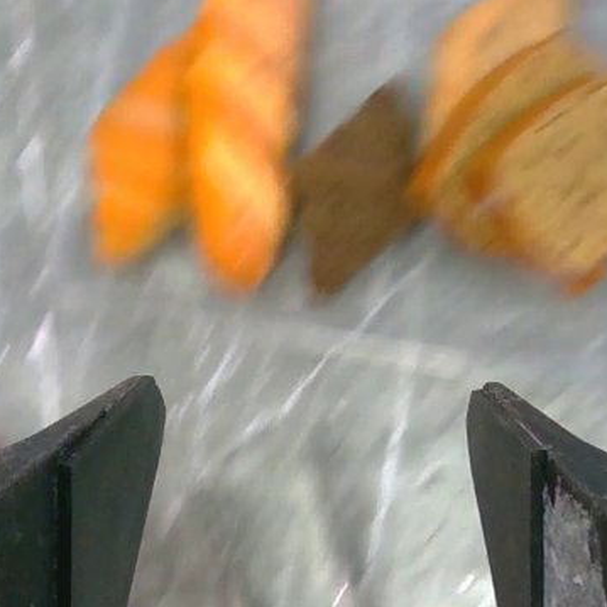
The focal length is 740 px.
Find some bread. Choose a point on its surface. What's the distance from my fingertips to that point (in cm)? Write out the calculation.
Where the fingertips would meet: at (314, 400), depth ≈ 14.9 cm
Bread: at (521, 16), depth ≈ 38.2 cm
Forward = object depth - fingertip depth = 38.2 - 14.9 = 23.3 cm
Right of the fingertips ≈ 9.9 cm
Down from the fingertips ≈ -17.1 cm
Total distance = sqrt(forward^2 + right^2 + down^2) = sqrt(23.3^2 + 9.9^2 + (-17.1)^2) = 30.6 cm
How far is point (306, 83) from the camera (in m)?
0.440
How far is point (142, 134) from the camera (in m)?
0.391
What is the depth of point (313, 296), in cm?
40.9
